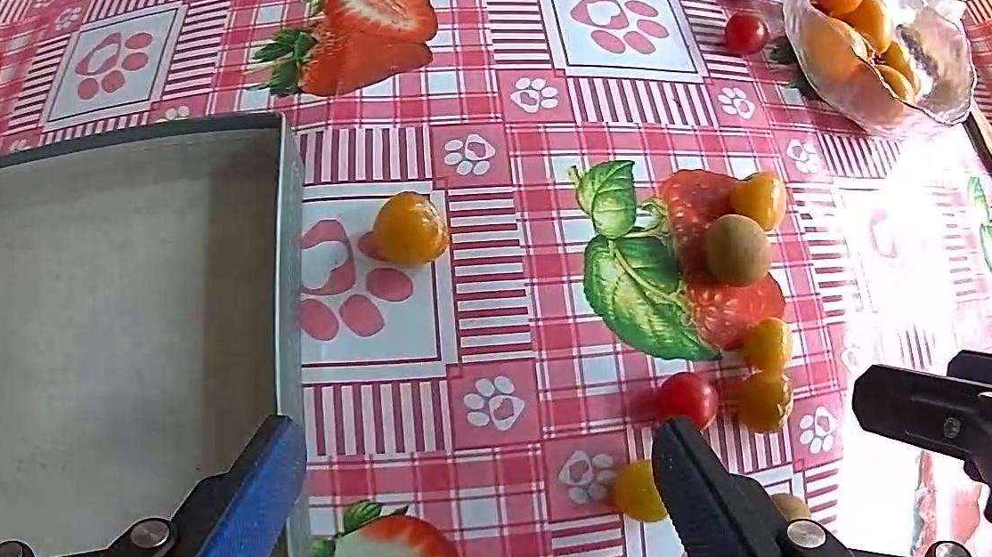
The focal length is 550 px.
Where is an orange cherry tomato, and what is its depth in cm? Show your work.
Location: (410, 236)
Endpoints: (391, 197), (424, 263)
Size in pixels = sqrt((424 - 391)^2 + (263 - 197)^2) = 74 px
True size ≈ 2.4 cm
Distance = focal length * true size / size in pixels = 550 * 2.4 / 74 = 17.8 cm
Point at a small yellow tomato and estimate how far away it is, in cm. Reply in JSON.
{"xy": [633, 493], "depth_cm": 16.0}
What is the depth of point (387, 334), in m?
0.185
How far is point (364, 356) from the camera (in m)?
0.182
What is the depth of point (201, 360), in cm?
17.2
